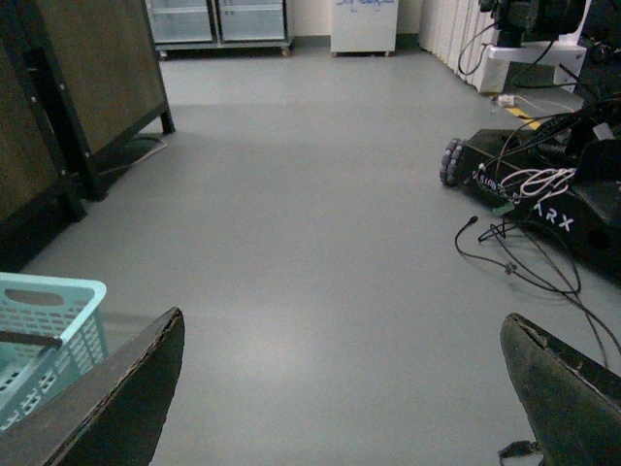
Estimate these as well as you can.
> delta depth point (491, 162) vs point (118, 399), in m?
Approximately 0.998m.
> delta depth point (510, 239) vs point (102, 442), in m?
Approximately 0.945m.
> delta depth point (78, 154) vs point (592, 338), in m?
Approximately 0.431m.
